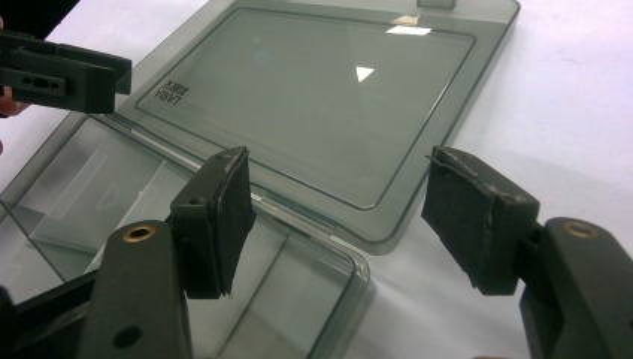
> What's the camera depth reading for the tray at (112, 195)? Tell me briefly.
Roughly 0.176 m from the viewpoint.
> Compared with the surface at (502, 138), is the surface at (211, 68) farther from the camera? Write 1 for yes and 0 for no.
1
> Looking at this photo, what's the depth of the surface at (238, 338)? Tell me briefly.
Maybe 0.140 m.
> What depth does the camera see the surface at (378, 305) at? Tell me briefly.
Estimated at 0.127 m.
> Please tell me the depth of the surface at (442, 42) as seen from the camera. Tell me briefly.
It's 0.169 m away.
> Let me check the distance from the surface at (211, 68) to the tray at (112, 195). Tell me briefly.
Around 0.108 m, point to point.
